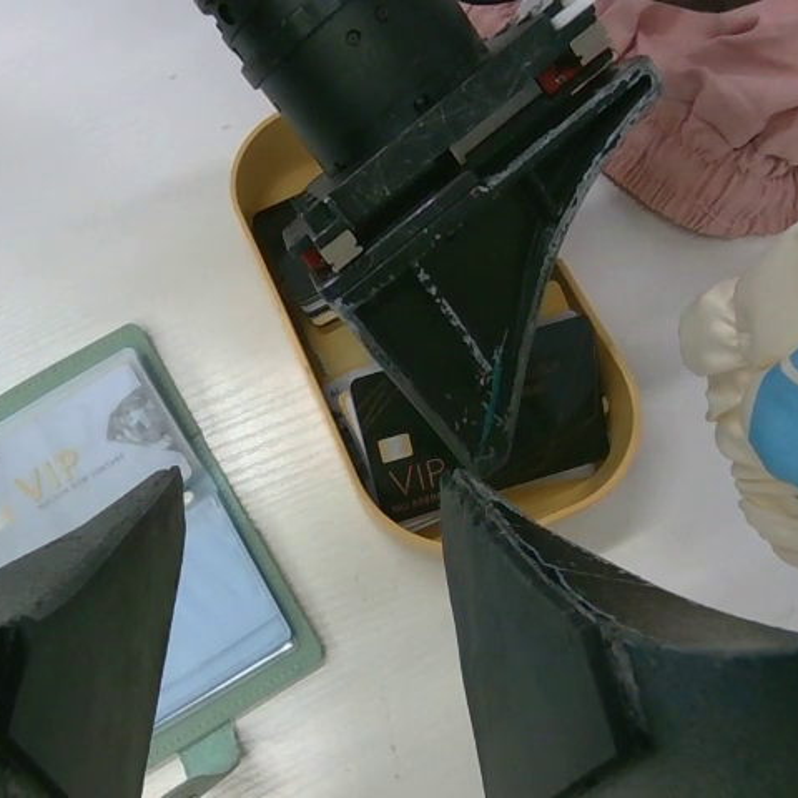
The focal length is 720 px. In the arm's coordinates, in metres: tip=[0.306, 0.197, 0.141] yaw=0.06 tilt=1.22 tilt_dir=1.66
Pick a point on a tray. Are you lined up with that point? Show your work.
Tray: pixel (408, 529)
Going straight down, the gripper lands at: (339, 558)
Offset right in the image ≈ 0.025 m
Offset up in the image ≈ 0.007 m
Image right, in the arm's axes = (cos(yaw), sin(yaw)) = (cos(0.06), sin(0.06)) = (0.998, 0.060)
Image up, in the arm's axes = (-sin(yaw), cos(yaw)) = (-0.060, 0.998)
Move = offset right * image right + offset up * image up = 0.025 * (0.998, 0.060) + 0.007 * (-0.060, 0.998) = (0.025, 0.008) m
New position = tip + move = (0.306, 0.197) + (0.025, 0.008) = (0.331, 0.205) m
Distance to move = sqrt(0.025^2 + 0.008^2) = 0.026 m
Lined up (within 0.02 m)? 0.026 >= 0.02, so no
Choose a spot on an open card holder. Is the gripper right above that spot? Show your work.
Open card holder: pixel (65, 466)
Going straight down, the gripper lands at: (339, 558)
Offset right in the image ≈ -0.107 m
Offset up in the image ≈ 0.034 m
Image right, in the arm's axes = (cos(yaw), sin(yaw)) = (cos(0.06), sin(0.06)) = (0.998, 0.060)
Image up, in the arm's axes = (-sin(yaw), cos(yaw)) = (-0.060, 0.998)
Move = offset right * image right + offset up * image up = -0.107 * (0.998, 0.060) + 0.034 * (-0.060, 0.998) = (-0.109, 0.028) m
New position = tip + move = (0.306, 0.197) + (-0.109, 0.028) = (0.197, 0.225) m
Distance to move = sqrt((-0.109)^2 + 0.028^2) = 0.113 m
Lined up (within 0.02 m)? 0.113 >= 0.02, so no
